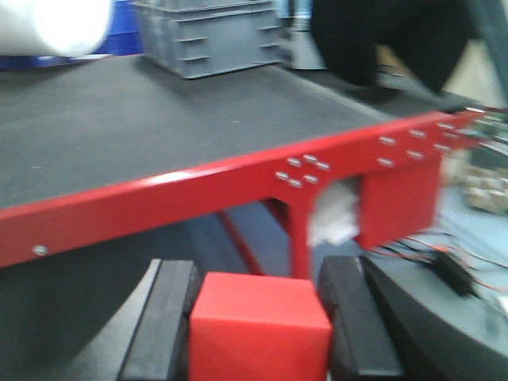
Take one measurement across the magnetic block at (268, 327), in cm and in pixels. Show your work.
True span: about 3.4 cm
Endpoints: (190, 327), (331, 327)
Span in the image = 331 - 190 = 141 px
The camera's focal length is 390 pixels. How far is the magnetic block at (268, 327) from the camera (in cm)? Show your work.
Depth = focal length * true span / span in the image = 390 * 3.4 / 141 = 9.4 cm
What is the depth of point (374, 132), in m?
0.891
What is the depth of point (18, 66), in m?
1.762
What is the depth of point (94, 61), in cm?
186.7
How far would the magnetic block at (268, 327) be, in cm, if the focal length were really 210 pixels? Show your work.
Depth = focal length * true span / span in the image = 210 * 3.4 / 141 = 5.1 cm
